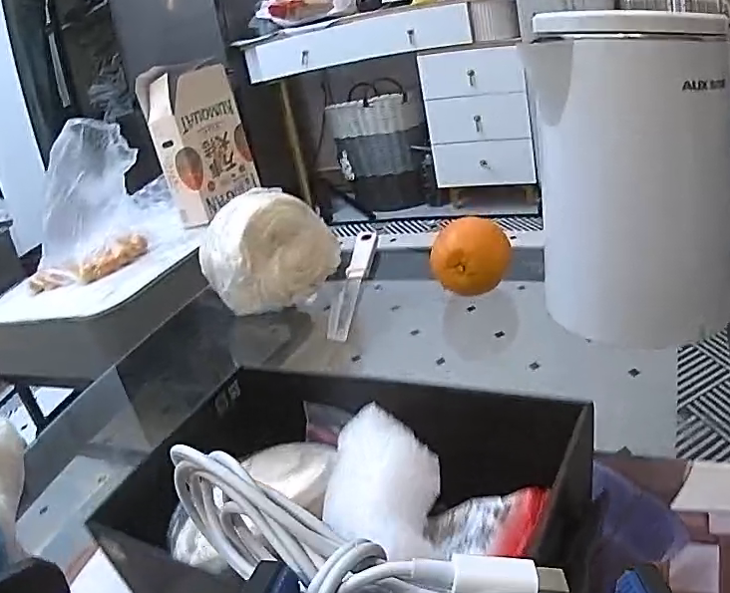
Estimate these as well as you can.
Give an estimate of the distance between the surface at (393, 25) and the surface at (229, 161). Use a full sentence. The surface at (229, 161) lies at a distance from the surface at (393, 25) of about 90.9 cm.
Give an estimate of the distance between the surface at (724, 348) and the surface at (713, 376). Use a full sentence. The surface at (713, 376) lies at a distance from the surface at (724, 348) of about 3.7 cm.
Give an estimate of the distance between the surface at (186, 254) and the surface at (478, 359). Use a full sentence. The surface at (478, 359) lies at a distance from the surface at (186, 254) of about 82.8 cm.
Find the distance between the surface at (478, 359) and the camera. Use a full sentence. From the viewpoint of this photo, the surface at (478, 359) is 41.3 cm away.
